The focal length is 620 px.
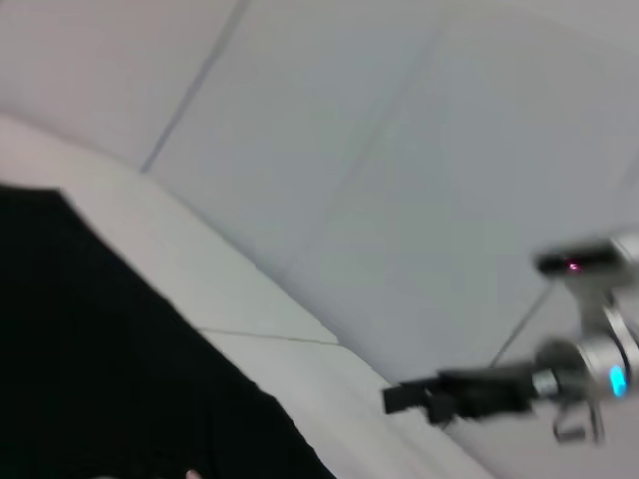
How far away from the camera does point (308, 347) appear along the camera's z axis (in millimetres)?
857

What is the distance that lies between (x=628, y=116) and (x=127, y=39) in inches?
31.03

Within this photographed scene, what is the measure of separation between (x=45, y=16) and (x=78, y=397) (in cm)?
72.5

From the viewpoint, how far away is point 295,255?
41.95 inches

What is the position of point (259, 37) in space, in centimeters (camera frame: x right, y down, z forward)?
(-10.9, -37.1, 113.9)

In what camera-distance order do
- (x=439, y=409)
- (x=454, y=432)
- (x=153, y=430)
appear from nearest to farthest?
(x=153, y=430) → (x=439, y=409) → (x=454, y=432)

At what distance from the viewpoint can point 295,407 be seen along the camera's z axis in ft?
2.070

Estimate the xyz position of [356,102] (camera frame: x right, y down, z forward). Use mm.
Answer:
(63, -232, 1050)

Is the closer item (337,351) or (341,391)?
(341,391)

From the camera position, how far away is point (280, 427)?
1.826 feet

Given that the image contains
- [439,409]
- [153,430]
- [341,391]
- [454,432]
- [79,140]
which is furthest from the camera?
[79,140]

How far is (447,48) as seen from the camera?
39.23 inches

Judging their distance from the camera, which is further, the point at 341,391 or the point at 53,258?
the point at 341,391

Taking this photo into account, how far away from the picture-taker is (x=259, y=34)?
44.88 inches

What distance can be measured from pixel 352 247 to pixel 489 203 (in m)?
0.229

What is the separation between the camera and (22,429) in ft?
1.158

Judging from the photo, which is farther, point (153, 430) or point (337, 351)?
point (337, 351)

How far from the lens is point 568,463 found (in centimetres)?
85.4

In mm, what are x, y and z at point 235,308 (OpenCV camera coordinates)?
(-109, 90, 805)

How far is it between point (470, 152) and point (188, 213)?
512 millimetres

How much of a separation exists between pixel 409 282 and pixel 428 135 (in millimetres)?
236

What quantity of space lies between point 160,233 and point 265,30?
45.9 cm

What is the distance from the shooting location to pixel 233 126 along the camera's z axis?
1.144 m
